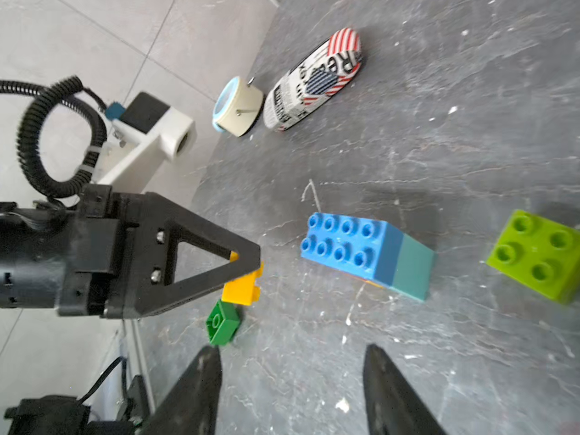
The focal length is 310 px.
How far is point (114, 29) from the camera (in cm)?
57.6
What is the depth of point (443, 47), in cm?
26.7
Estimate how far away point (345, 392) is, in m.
0.22
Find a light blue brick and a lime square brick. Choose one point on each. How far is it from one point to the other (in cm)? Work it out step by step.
Light blue brick: at (355, 245), depth ≈ 18.4 cm
Lime square brick: at (545, 254), depth ≈ 14.5 cm
Gap in the image plane ≈ 8.2 cm
Depth gap = 18.4 - 14.5 = 3.9 cm
Straight-line distance = √(gap in the image plane² + depth gap²) = √(8.2² + 3.9²) = 9.1 cm
